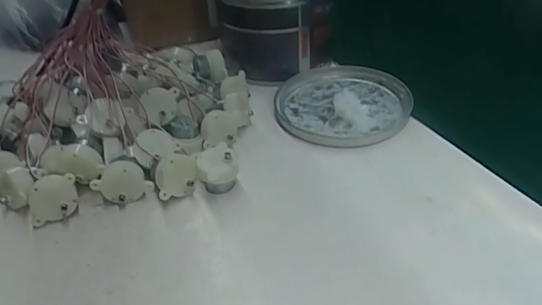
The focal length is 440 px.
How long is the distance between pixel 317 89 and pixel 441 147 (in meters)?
0.142

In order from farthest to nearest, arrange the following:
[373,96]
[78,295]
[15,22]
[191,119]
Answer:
1. [15,22]
2. [373,96]
3. [191,119]
4. [78,295]

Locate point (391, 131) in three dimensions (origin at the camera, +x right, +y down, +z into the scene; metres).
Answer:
(0.109, -0.019, 0.395)

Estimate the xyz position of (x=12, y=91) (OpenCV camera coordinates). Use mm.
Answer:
(-230, -54, 388)

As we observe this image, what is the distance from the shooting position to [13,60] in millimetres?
582

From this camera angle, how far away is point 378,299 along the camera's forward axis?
0.272m

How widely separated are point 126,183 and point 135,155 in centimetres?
2.6

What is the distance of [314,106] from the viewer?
1.426 ft

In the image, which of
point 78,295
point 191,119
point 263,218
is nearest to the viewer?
point 78,295

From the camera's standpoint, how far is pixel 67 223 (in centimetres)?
32.6

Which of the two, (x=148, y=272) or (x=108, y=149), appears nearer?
(x=148, y=272)

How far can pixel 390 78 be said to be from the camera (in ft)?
1.515

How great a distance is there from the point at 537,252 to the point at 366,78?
24.3cm

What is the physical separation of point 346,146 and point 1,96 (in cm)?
31.3

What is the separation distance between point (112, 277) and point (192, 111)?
0.511 feet

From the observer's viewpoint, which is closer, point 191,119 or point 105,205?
point 105,205

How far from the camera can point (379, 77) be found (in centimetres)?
46.7

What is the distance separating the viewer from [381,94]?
0.447 m

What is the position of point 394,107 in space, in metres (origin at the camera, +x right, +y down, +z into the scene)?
(0.120, -0.044, 0.427)

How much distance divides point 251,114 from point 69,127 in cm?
15.5

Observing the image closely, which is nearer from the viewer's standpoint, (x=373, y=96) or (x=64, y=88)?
(x=64, y=88)

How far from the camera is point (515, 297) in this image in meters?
0.256

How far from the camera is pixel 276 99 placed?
439mm
